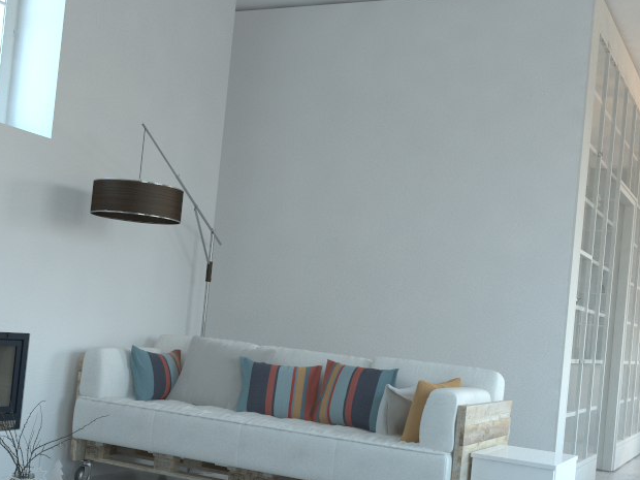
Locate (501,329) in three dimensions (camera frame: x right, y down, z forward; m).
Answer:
(1.12, 0.55, 5.62)

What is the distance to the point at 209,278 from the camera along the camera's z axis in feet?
19.4

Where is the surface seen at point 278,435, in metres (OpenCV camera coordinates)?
(-0.20, 0.93, 4.31)

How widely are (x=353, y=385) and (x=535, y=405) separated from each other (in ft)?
4.53

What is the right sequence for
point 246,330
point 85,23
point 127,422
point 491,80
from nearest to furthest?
point 127,422
point 85,23
point 491,80
point 246,330

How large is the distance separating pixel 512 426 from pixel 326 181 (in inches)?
80.9

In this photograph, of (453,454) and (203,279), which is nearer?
(453,454)

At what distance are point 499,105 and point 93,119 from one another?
8.15 ft

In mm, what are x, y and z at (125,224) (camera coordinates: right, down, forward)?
(-1144, -89, 5395)

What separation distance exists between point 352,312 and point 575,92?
1968mm

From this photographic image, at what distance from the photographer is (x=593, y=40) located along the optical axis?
18.5ft

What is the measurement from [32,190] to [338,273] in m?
2.21

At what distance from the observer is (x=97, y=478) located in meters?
5.15

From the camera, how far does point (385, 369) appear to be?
4837mm

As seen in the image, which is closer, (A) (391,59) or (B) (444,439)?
(B) (444,439)

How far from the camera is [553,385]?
544 cm

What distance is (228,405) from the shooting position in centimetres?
496

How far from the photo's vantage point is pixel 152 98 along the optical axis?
5.58 meters

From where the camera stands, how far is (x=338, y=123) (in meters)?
6.30

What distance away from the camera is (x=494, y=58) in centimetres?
587

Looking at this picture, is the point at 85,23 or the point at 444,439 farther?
the point at 85,23

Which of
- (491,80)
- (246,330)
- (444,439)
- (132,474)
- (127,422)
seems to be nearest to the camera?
(444,439)

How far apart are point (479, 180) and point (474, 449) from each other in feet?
7.07
